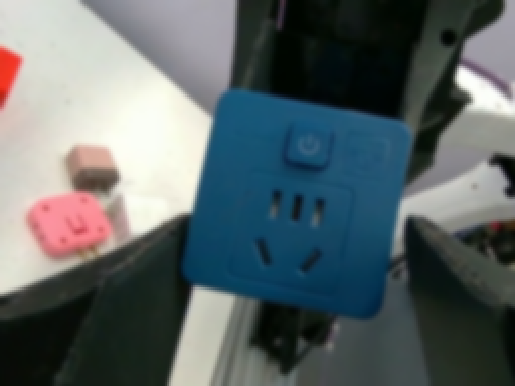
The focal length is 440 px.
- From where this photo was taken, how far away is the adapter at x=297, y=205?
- ~5.0in
